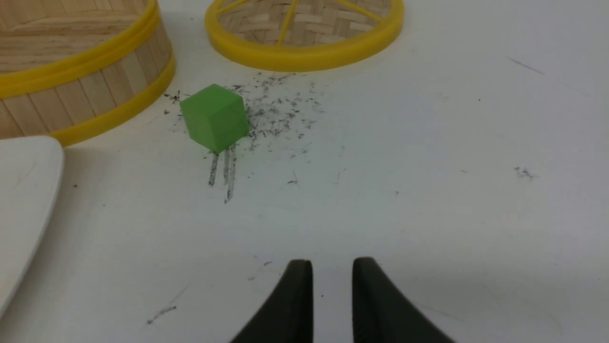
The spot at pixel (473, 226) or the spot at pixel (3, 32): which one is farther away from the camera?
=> the spot at pixel (3, 32)
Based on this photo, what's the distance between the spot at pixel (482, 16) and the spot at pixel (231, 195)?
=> 36.5 centimeters
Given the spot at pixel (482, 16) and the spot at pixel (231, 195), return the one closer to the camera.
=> the spot at pixel (231, 195)
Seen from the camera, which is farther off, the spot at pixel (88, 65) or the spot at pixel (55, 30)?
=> the spot at pixel (55, 30)
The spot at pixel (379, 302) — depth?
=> 8.9 centimeters
